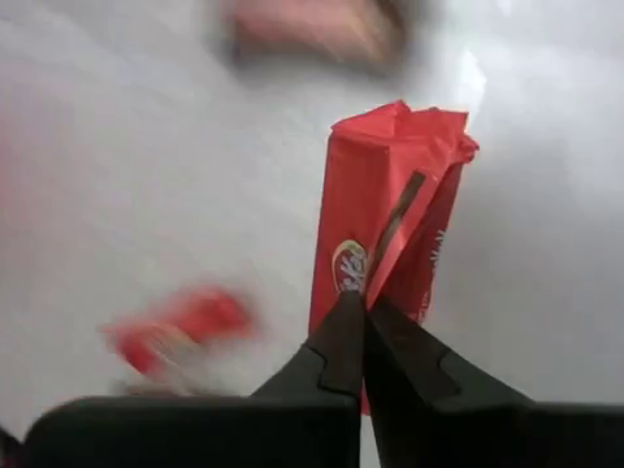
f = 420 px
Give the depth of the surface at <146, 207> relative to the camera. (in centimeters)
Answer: 24.2 cm.
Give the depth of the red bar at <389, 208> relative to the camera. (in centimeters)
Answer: 9.6 cm.
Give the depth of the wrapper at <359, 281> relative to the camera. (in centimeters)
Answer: 10.3 cm.
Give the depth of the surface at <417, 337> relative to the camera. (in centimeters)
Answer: 7.8 cm.
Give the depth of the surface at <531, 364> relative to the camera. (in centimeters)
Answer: 16.3 cm.
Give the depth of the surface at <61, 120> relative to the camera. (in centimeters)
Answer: 26.5 cm.
